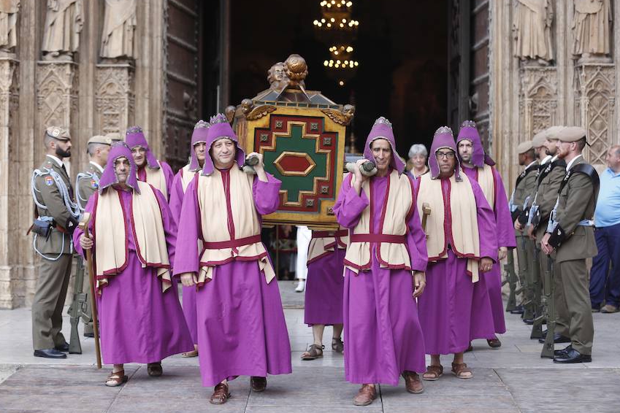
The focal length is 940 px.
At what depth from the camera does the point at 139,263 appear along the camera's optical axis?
7.26m

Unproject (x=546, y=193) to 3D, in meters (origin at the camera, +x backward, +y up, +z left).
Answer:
(-8.61, 0.12, -2.18)

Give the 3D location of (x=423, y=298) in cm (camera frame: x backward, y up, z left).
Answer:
(-740, -73, -90)

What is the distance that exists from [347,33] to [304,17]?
223 cm

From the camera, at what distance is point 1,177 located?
37.0 feet

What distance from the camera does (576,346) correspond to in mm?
7925

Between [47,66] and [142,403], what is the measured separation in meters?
6.27

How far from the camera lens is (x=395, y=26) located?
23.8 meters

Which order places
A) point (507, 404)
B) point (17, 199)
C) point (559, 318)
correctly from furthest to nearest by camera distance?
point (17, 199) → point (559, 318) → point (507, 404)

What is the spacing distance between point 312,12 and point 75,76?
501 inches

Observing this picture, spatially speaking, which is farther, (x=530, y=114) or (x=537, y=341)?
(x=530, y=114)

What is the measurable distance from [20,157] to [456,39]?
21.0 ft

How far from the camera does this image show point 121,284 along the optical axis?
7.23 meters

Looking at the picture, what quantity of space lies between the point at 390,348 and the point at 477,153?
8.88ft

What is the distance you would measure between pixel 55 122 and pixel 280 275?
181 inches

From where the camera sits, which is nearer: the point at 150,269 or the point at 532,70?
the point at 150,269

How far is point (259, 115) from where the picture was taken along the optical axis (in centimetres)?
733

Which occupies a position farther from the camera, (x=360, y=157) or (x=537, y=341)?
(x=537, y=341)

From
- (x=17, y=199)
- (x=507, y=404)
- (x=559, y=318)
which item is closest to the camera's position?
(x=507, y=404)

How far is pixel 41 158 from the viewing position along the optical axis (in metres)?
11.6

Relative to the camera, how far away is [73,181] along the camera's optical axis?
1152 cm

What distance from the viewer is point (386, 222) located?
22.0 ft

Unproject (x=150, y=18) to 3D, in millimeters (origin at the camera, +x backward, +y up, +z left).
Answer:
(-12113, 2431, 2068)
